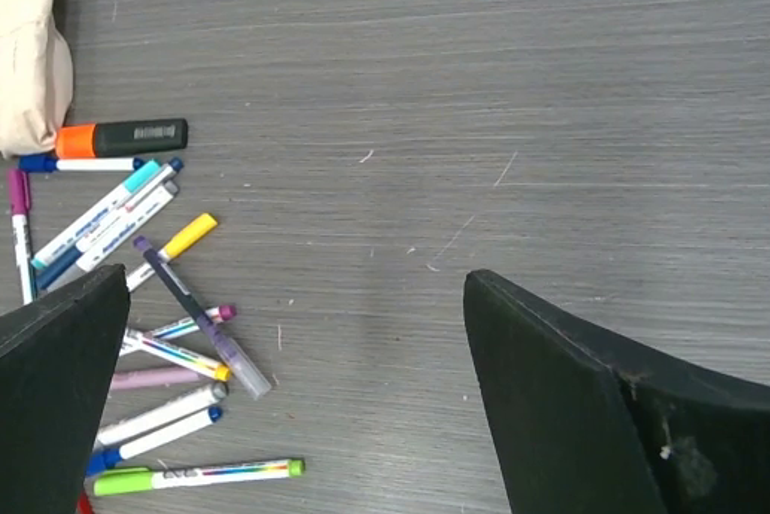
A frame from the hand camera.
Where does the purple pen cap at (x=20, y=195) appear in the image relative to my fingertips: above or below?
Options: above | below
above

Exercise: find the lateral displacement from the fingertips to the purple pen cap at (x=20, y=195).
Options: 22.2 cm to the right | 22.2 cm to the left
22.2 cm to the left

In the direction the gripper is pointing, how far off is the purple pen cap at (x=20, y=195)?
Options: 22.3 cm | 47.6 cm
22.3 cm

